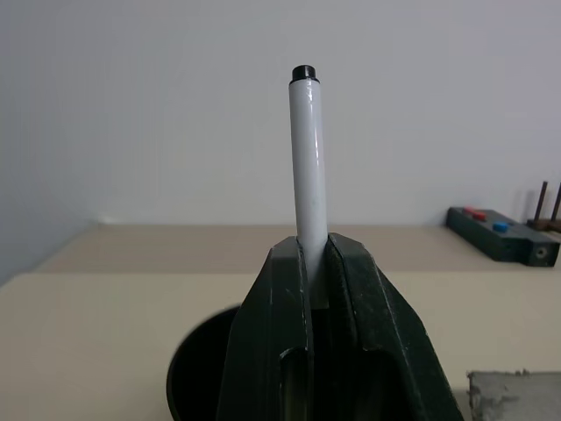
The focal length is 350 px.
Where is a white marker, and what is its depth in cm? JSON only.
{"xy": [307, 157], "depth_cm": 9.3}
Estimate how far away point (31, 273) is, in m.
0.43
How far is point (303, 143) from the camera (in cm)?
9.4
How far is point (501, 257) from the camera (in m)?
0.51
